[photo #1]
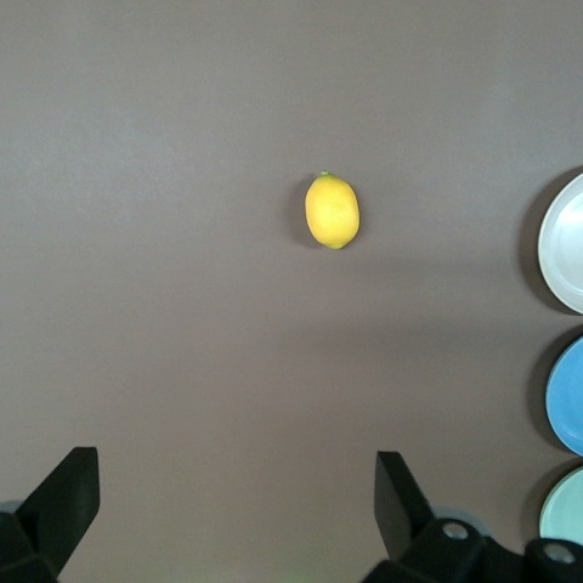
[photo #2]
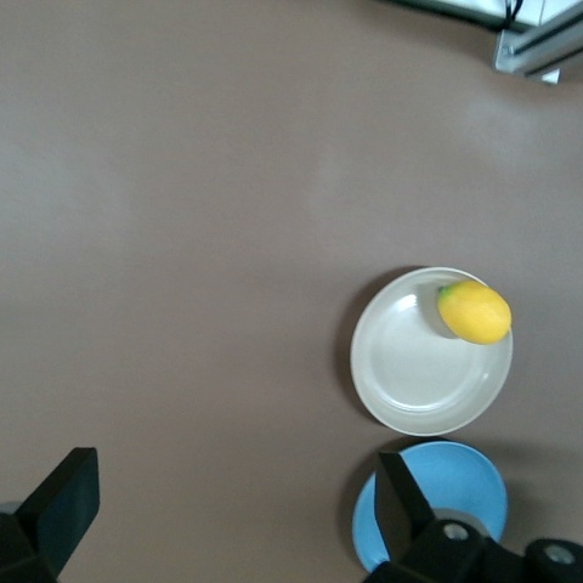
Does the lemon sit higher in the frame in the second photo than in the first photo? no
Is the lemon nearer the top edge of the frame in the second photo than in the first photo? no
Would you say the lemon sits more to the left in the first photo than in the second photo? yes
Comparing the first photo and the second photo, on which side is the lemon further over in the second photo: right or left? right
